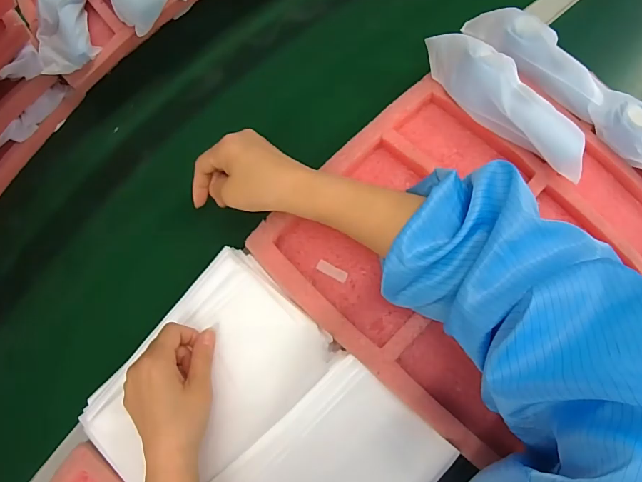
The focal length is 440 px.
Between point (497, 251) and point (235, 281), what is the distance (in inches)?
8.92

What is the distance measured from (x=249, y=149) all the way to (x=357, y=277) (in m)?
0.150

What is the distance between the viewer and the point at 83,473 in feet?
1.153

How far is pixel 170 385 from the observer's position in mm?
316

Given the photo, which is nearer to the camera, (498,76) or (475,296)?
(475,296)

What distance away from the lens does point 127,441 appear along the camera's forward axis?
35.1 cm

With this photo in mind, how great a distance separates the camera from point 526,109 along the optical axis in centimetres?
38.0

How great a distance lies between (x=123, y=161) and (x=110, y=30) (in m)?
0.180

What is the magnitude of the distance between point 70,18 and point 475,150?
1.728 feet

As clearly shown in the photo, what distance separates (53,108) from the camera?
49.5cm

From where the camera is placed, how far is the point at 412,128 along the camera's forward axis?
441 mm

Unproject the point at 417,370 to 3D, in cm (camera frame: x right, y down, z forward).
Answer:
(8.4, 11.4, 36.9)

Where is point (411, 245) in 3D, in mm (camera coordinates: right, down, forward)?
(66, 3, 318)

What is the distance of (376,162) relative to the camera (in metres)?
0.437

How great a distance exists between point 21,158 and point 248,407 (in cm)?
46.8

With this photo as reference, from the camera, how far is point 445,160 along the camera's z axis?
0.429m

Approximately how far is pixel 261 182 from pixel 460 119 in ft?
0.740

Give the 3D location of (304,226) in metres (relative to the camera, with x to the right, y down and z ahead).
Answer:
(-0.016, -0.014, 0.416)

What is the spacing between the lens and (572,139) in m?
0.375
